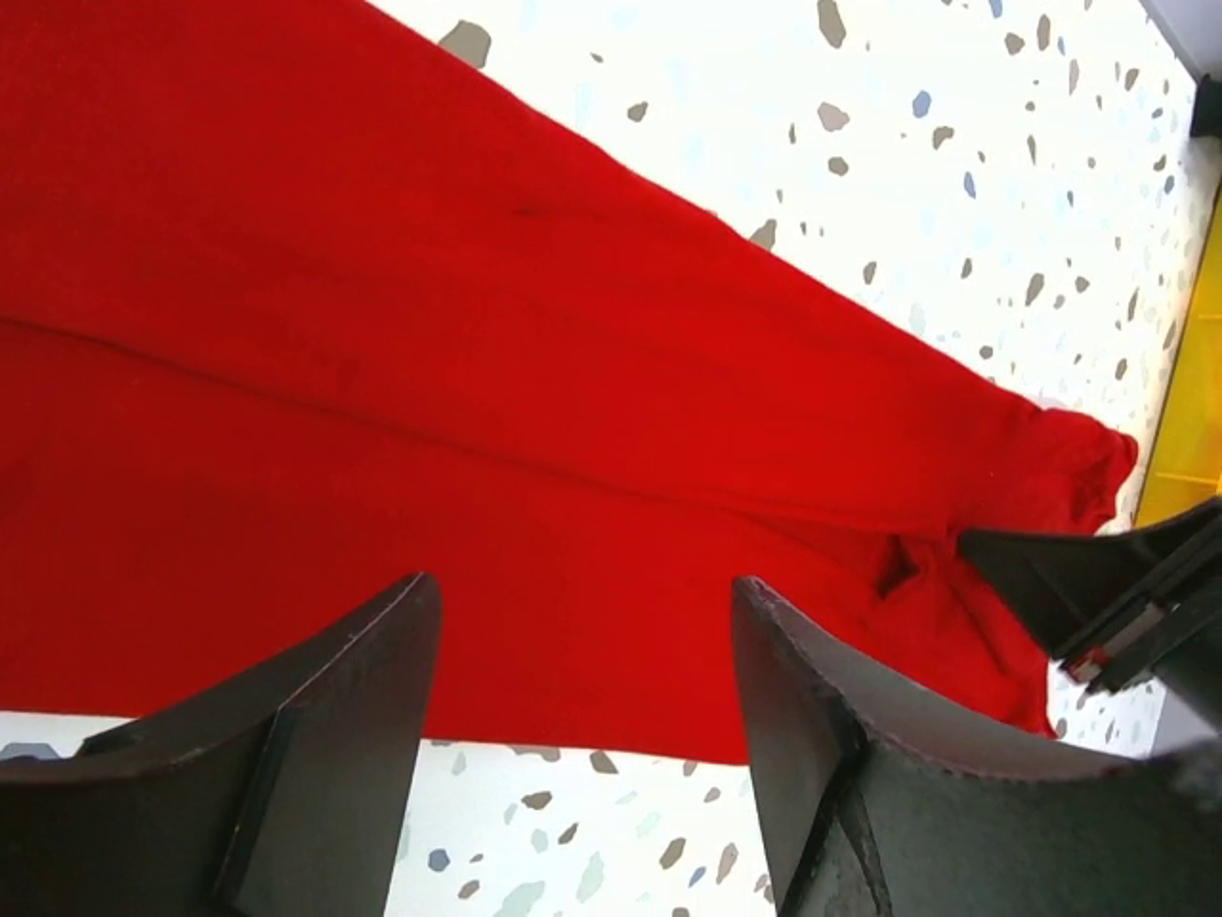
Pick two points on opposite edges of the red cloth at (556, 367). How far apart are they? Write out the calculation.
Physical span ~ 22.0 cm
Edge pixels: (529, 742), (574, 136)
Span in the image = sqrt((574 - 529)**2 + (742 - 136)**2) = 608 px
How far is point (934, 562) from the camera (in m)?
0.40
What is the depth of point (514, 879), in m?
0.29
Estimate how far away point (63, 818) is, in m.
0.05
